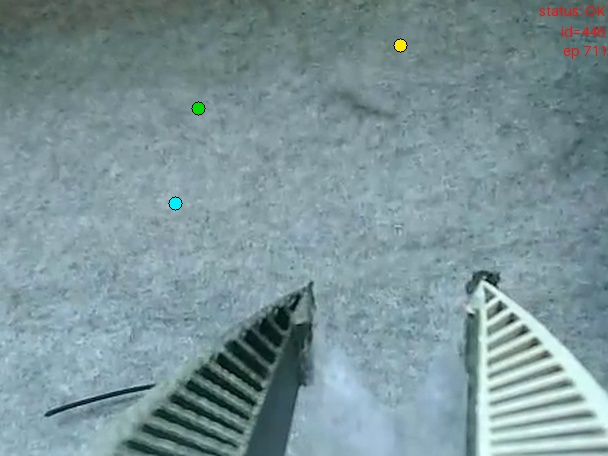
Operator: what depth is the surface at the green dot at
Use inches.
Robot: 12.4 inches
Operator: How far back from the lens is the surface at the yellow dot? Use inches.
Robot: 11.7 inches
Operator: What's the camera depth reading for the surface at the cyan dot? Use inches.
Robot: 11.4 inches
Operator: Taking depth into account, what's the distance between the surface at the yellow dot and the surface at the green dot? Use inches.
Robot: 4.2 inches
